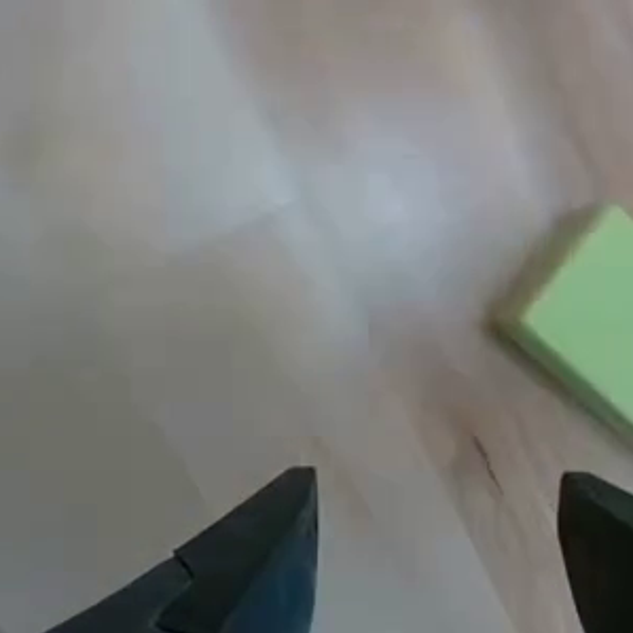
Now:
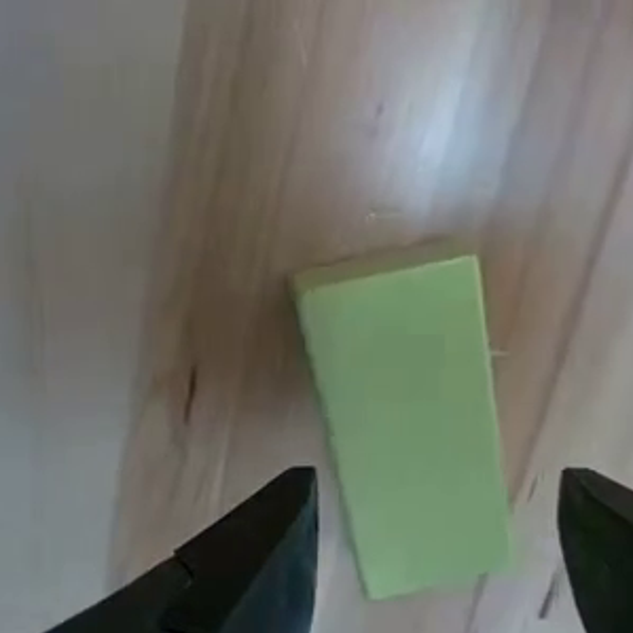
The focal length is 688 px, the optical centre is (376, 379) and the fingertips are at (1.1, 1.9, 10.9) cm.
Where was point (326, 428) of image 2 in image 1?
[600, 410]
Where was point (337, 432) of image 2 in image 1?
[613, 398]
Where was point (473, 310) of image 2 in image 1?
out of view
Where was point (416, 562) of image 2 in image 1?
out of view
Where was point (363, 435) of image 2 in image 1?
out of view
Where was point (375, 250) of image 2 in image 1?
[532, 256]
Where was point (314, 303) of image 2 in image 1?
[536, 319]
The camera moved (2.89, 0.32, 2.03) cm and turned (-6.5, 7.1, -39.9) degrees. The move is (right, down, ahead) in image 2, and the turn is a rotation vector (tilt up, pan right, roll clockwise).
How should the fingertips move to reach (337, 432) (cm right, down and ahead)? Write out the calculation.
In image 1: (613, 398)
Lens distortion: small
Corrected for the turn = (613, 398) rotated by (6.5, -7.1, 39.9) degrees = (487, 441)
Parallax in x = 487 - 337 = 150 px
Pixels from centre = 487 - 376 = 111 px
Depth = (focal length * move right - pixels from centre * move ahead) / parallax = (688 * 2.89 - 111 * 2.03) / 150 = (1988.32 - 225.33) / 150 = 1762.99 / 150 = 11.8 cm
Right of the camera = (x - centre x) * depth / focal length = (337 - 376) * 11.8 / 688 = -0.7 cm
Down from the camera = (y - centre y) * depth / focal length = (432 - 379) * 11.8 / 688 = 0.9 cm
From the fingertips = (right, down, depth) - fingertips = (-0.7, 0.9, 11.8) - (1.1, 1.9, 10.9) = (-1.8, -1.0, 0.9) cm
Is that point where the fingertips would close? maybe
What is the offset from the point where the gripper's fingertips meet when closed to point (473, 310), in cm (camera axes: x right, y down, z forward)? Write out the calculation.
In image 1: out of view, so can't triangulate
Depth by eye: about 10.9 cm
Right of the camera = (x - centre x) * depth / focal length = (473 - 376) * 10.9 / 688 = 1.5 cm
Down from the camera = (y - centre y) * depth / focal length = (310 - 379) * 10.9 / 688 = -1.1 cm
From the fingertips = (right, down, depth) - fingertips = (1.5, -1.1, 10.9) - (1.1, 1.9, 10.9) = (0.4, -3.0, 0.0) cm
Is that point where the fingertips would close? no
